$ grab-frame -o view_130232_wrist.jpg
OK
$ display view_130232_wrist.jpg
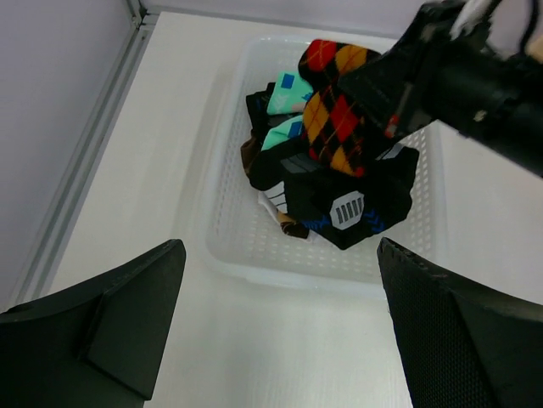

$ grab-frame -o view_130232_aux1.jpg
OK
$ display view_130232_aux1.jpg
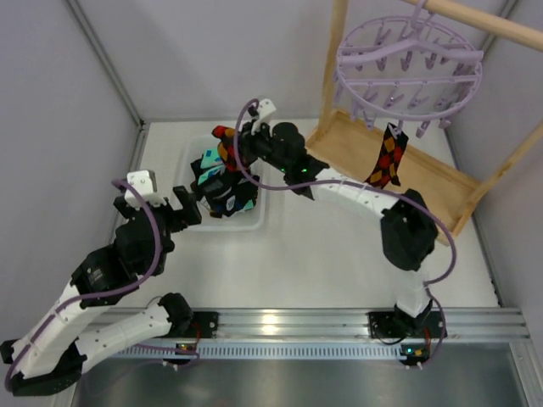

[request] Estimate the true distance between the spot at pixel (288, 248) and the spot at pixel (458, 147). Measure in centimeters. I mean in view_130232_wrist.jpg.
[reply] Roughly 32.5 cm in a straight line.
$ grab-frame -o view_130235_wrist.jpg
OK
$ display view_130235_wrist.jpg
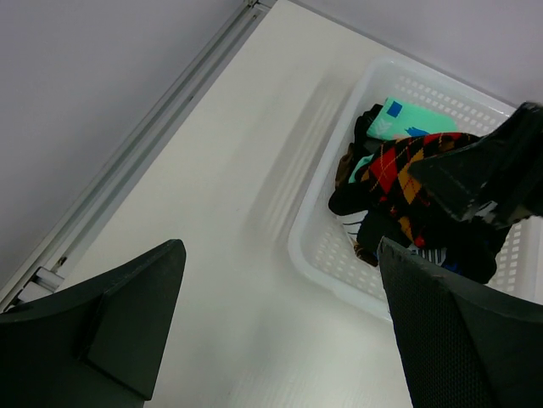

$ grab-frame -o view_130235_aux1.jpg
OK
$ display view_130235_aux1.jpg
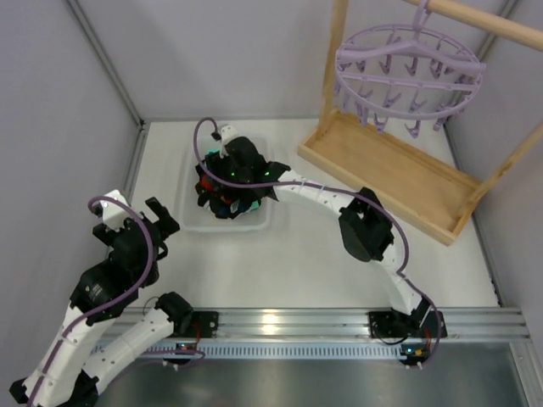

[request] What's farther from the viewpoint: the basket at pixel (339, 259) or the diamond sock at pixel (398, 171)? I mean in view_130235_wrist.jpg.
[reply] The basket is farther.
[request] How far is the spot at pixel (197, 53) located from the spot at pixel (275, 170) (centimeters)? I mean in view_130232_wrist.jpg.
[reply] About 33.4 cm, straight-line.
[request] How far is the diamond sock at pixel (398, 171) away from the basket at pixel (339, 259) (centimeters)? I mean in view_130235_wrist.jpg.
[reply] They're about 14.1 cm apart.
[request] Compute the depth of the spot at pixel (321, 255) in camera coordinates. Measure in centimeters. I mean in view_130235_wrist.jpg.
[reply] Estimated at 43.5 cm.
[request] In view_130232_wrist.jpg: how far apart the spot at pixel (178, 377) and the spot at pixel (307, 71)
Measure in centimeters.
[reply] Estimated: 37.0 cm.
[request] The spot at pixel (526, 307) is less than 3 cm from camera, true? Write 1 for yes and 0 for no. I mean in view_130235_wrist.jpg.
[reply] 0
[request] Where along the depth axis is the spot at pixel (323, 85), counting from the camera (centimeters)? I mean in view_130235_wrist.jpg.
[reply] Somewhere near 56.3 cm.
